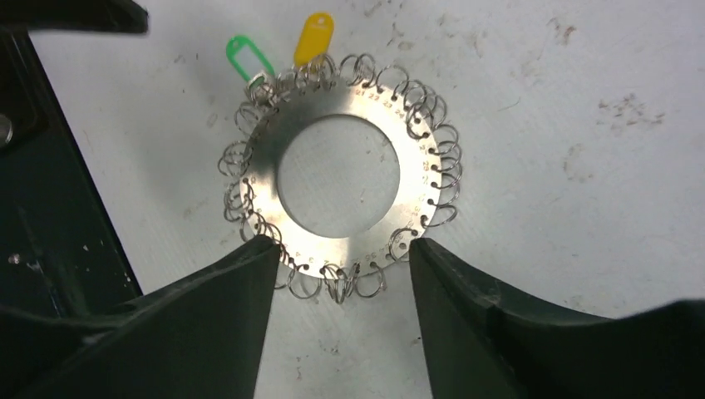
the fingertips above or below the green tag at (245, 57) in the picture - below
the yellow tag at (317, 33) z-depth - 10.6 inches
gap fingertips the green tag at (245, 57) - 7.7 inches
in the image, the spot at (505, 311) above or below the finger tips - below
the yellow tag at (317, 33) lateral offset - left 0.8 inches
